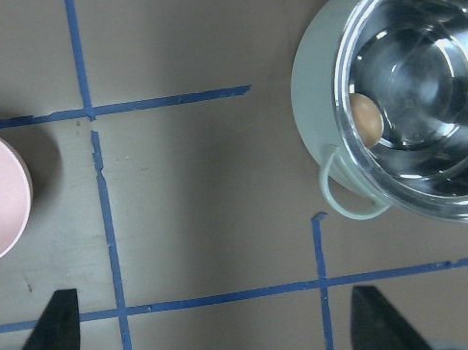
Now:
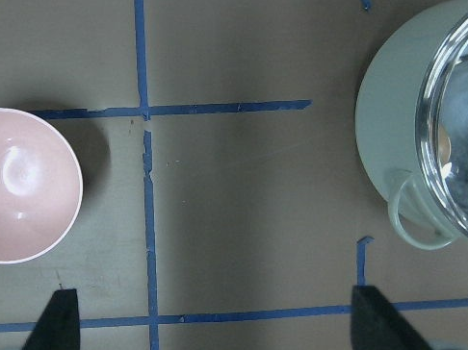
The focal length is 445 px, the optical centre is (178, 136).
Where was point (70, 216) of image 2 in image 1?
[23, 219]
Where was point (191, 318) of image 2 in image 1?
[158, 307]
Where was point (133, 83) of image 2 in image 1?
[75, 86]
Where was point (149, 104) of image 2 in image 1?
[93, 104]
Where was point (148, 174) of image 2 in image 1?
[100, 172]
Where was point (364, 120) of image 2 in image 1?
[298, 100]
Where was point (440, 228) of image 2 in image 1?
[372, 197]
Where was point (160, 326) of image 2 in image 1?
[129, 317]
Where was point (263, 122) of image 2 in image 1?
[205, 111]
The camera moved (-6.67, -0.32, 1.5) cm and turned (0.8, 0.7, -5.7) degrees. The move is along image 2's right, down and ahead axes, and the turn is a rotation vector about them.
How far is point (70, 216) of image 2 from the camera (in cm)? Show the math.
Same point in image 1: (23, 219)
Lens distortion: small
Corrected for the turn = (23, 219) rotated by (-0.8, -0.7, 5.7) degrees = (9, 210)
Disparity in x = 9 - 70 = -61 px
Pixels from centre = 9 - 178 = -169 px
Depth = (focal length * move right - pixels from centre * move ahead) / disparity = (445 * (-6.67) - (-169) * 1.5) / (-61) = (-2968.15 - (-253.5)) / (-61) = -2714.65 / (-61) = 44.5 cm
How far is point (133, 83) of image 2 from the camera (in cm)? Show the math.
Same point in image 1: (75, 86)
Lens distortion: small
Corrected for the turn = (75, 86) rotated by (-0.8, -0.7, 5.7) degrees = (75, 82)
Disparity in x = 75 - 133 = -58 px
Pixels from centre = 75 - 178 = -103 px
Depth = (focal length * move right - pixels from centre * move ahead) / disparity = (445 * (-6.67) - (-103) * 1.5) / (-58) = (-2968.15 - (-154.5)) / (-58) = -2813.65 / (-58) = 48.5 cm
